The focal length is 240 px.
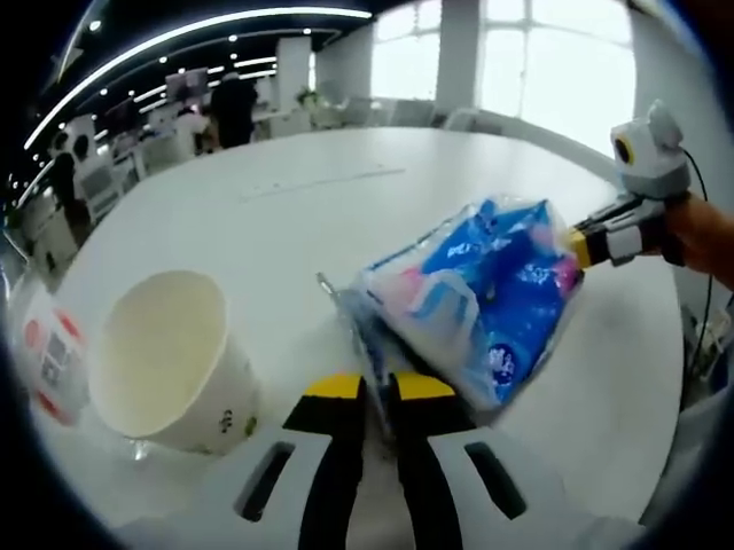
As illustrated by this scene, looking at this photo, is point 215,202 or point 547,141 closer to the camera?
point 215,202

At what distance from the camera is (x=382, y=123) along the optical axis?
7.720ft

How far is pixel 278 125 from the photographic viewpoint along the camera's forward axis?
7.624ft

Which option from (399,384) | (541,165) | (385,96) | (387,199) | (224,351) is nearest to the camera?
(224,351)

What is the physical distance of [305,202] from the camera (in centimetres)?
30.8

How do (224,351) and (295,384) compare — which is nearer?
(224,351)

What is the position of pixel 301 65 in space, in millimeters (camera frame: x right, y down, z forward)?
(-1688, -4542, 3813)

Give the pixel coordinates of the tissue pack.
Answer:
(482, 304)

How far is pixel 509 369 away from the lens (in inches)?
3.91

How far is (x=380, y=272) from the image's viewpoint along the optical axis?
0.12m

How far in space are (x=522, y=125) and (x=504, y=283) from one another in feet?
8.46

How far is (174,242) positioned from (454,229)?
32.2cm

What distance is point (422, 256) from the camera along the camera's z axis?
0.448 feet

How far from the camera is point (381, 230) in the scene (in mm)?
255

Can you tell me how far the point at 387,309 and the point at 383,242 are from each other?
0.14 meters

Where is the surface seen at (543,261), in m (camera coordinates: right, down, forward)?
(0.115, -0.005, 0.140)

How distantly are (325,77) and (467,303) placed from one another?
684.9 centimetres

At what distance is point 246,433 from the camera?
7.3 cm
